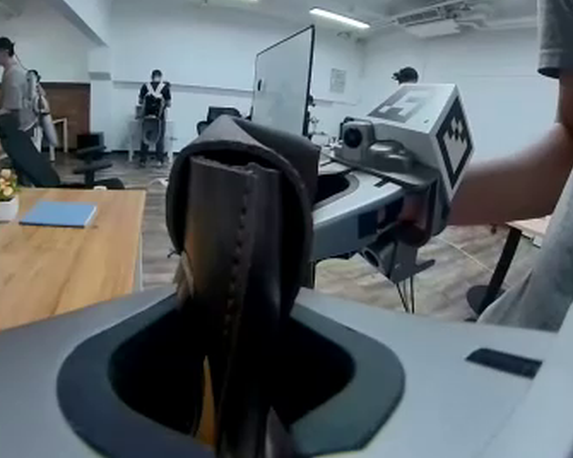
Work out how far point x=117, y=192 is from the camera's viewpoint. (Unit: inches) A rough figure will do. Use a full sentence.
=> Along the camera's viewing axis, point x=117, y=192 is 36 inches out.
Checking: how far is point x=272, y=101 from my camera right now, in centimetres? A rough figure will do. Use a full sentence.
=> Point x=272, y=101 has a depth from the camera of 202 centimetres.
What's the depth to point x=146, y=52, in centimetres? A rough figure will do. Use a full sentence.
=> Seen from the camera, point x=146, y=52 lies at a depth of 333 centimetres.
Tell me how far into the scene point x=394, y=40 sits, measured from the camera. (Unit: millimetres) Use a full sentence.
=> Relative to the camera, point x=394, y=40 sits at a depth of 4522 millimetres.
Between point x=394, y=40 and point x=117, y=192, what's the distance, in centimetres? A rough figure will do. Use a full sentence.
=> The 3D distance between point x=394, y=40 and point x=117, y=192 comes to 606 centimetres.
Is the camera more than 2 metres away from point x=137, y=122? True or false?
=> true
